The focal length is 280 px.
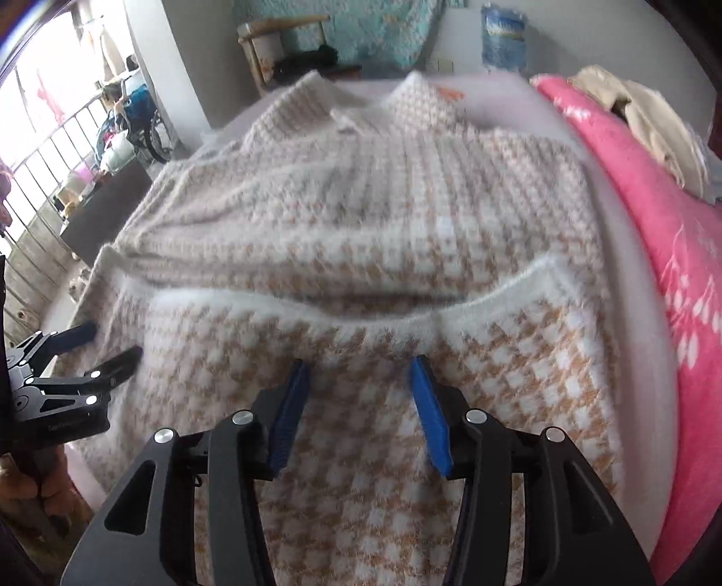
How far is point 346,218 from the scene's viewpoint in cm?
15.7

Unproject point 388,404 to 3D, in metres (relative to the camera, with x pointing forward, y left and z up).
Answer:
(0.109, -0.012, -0.044)

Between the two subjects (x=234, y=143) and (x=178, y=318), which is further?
(x=234, y=143)

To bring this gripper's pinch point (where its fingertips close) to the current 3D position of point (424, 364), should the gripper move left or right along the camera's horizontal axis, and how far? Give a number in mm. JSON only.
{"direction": "right", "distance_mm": 24}

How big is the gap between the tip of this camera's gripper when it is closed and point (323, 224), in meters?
0.086

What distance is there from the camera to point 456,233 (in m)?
0.130

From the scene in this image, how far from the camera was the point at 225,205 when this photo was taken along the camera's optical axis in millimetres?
186

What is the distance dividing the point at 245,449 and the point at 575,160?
29.9cm

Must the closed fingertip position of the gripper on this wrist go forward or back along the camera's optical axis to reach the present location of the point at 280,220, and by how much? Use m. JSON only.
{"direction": "forward", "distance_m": 0.037}

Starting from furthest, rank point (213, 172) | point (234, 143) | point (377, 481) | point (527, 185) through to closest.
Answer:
point (234, 143) > point (213, 172) > point (527, 185) > point (377, 481)

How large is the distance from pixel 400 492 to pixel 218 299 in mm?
126

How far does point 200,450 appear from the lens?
6.3 centimetres

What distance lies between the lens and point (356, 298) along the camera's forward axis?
0.136 metres

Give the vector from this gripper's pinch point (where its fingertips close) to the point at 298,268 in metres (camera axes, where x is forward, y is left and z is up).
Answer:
(0.007, 0.031, 0.051)

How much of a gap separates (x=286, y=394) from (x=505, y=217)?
5.65 inches

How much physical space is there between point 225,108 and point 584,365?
5.970 ft

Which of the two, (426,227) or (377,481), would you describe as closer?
(377,481)

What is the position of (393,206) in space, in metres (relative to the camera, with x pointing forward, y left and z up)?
(0.160, -0.021, 0.055)

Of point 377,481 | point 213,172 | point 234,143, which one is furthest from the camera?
point 234,143

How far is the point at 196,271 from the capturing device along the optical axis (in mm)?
167

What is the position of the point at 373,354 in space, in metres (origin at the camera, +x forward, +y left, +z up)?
(0.113, -0.006, -0.023)

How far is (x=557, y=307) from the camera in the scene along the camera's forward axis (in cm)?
10.5

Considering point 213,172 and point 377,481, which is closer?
point 377,481

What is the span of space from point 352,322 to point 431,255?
0.047m

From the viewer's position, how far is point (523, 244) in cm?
12.5

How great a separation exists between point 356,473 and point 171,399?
9.6 cm

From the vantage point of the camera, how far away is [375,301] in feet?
0.435
